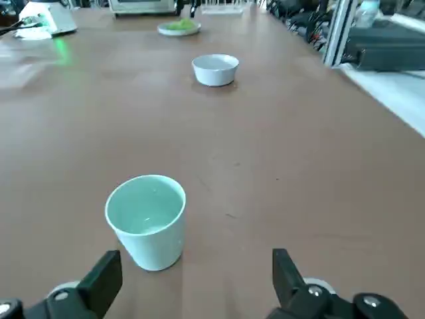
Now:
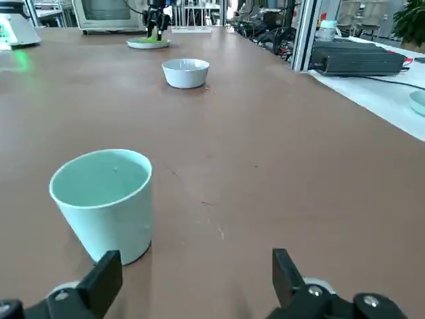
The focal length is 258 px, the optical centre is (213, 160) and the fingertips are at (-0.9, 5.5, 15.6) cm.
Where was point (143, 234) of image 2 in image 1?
[176, 247]
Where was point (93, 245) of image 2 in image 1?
[141, 259]
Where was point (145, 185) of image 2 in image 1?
[180, 215]
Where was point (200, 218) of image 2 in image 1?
[224, 230]
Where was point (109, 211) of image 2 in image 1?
[154, 237]
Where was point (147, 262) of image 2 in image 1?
[178, 270]
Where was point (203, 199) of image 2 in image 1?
[228, 211]
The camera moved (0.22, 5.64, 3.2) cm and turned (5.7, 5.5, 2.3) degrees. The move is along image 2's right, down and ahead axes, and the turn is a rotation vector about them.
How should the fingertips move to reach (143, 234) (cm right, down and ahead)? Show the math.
Match in image 1: (176, 247)
Lens distortion: small
With the camera's turn undone = (176, 247) rotated by (-5.7, -5.5, -2.3) degrees = (153, 281)
Shift in y = 281 - 234 = 47 px
Pixels from centre = 281 - 160 = 121 px
Depth = (focal length · move down - pixels from centre · move ahead) / shift = (258 · 5.64 - 121 · 3.2) / 47 = (1455.12 - 387.2) / 47 = 1067.92 / 47 = 22.7 cm
Right of the camera = (x - centre x) · depth / focal length = (143 - 213) · 22.7 / 258 = -6.2 cm
Down from the camera = (y - centre y) · depth / focal length = (234 - 160) · 22.7 / 258 = 6.5 cm
From the fingertips = (right, down, depth) - fingertips = (-6.2, 6.5, 22.7) - (-0.9, 5.5, 15.6) = (-5.3, 1.0, 7.1) cm
Between the fingers? no
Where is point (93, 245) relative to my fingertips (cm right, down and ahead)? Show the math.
Match in image 1: (141, 259)
Lens distortion: small
With the camera's turn undone = (141, 259) rotated by (-5.7, -5.5, -2.3) degrees = (114, 297)
Shift in y = 297 - 245 = 52 px
Pixels from centre = 297 - 160 = 137 px
Depth = (focal length · move down - pixels from centre · move ahead) / shift = (258 · 5.64 - 137 · 3.2) / 52 = (1455.12 - 438.4) / 52 = 1016.72 / 52 = 19.6 cm
Right of the camera = (x - centre x) · depth / focal length = (93 - 213) · 19.6 / 258 = -9.1 cm
Down from the camera = (y - centre y) · depth / focal length = (245 - 160) · 19.6 / 258 = 6.5 cm
From the fingertips = (right, down, depth) - fingertips = (-9.1, 6.5, 19.6) - (-0.9, 5.5, 15.6) = (-8.2, 1.0, 4.0) cm
Between the fingers? no
